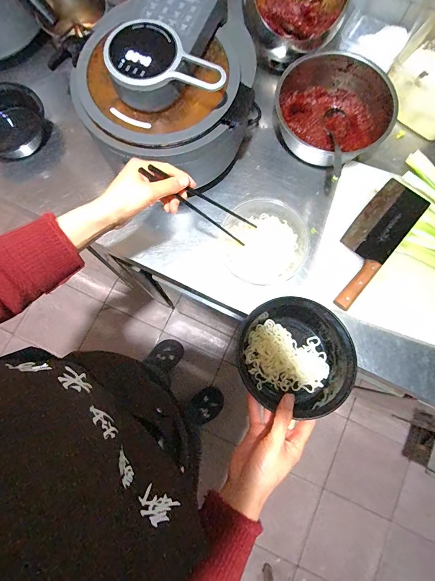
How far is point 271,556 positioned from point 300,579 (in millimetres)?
138

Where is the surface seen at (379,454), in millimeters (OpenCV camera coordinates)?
(712, 718, 1354)

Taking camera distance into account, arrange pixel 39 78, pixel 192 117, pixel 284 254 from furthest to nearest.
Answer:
pixel 39 78 > pixel 284 254 > pixel 192 117

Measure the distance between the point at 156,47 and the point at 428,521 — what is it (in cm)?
192.9

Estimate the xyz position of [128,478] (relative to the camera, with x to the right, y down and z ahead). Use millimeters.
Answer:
(-78, 165, 271)

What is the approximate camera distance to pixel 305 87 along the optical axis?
2.306 ft

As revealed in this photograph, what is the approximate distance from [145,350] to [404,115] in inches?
48.44

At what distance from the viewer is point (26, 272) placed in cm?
38.2

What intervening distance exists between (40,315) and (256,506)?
1.35 metres

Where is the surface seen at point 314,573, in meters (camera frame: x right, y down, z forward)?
(0.407, 1.184, 1.291)

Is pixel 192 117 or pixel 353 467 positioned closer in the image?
pixel 192 117

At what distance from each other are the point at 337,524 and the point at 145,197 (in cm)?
159.7

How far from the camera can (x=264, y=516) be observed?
136.0 cm

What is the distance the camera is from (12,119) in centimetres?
70.2

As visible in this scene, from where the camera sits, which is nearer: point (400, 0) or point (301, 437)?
point (301, 437)

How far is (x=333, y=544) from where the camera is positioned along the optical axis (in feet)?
4.34

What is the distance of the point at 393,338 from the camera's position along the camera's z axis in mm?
617

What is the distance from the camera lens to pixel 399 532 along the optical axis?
52.72 inches

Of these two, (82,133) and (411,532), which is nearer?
(82,133)

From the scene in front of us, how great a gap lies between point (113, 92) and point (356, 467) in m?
1.61

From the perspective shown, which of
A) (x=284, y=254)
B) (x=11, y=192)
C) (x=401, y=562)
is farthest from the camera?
(x=401, y=562)

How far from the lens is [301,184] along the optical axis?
690 millimetres

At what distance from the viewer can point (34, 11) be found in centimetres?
62.3
